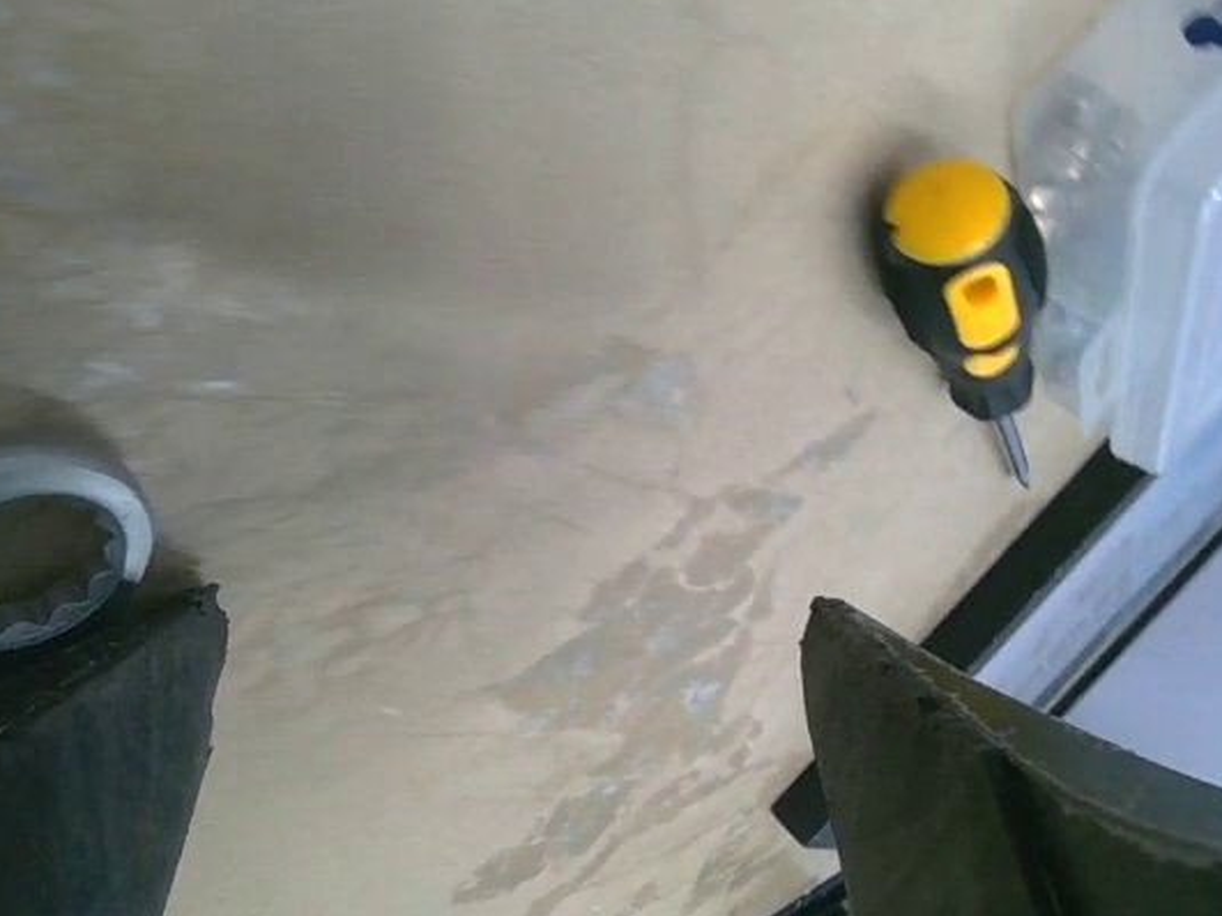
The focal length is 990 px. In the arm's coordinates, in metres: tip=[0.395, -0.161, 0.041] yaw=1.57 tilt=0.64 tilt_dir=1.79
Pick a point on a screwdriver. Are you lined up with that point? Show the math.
Screwdriver: pixel (960, 261)
Where the gripper would land if lowered vertically: (417, 504)
Gap right in the image ≈ 0.099 m
Gap up in the image ≈ 0.026 m
Image right, in the arm's axes = (cos(yaw), sin(yaw)) = (cos(1.57), sin(1.57)) = (0.001, 1.000)
Image up, in the arm's axes = (-sin(yaw), cos(yaw)) = (-1.000, 0.001)
Move = gap right * image right + gap up * image up = 0.099 * (0.001, 1.000) + 0.026 * (-1.000, 0.001) = (-0.026, 0.099) m
New position = tip + move = (0.395, -0.161) + (-0.026, 0.099) = (0.369, -0.062) m
Length of the move = sqrt((-0.026)^2 + 0.099^2) = 0.102 m
Lined up (within 0.02 m)? 0.102 >= 0.02, so no
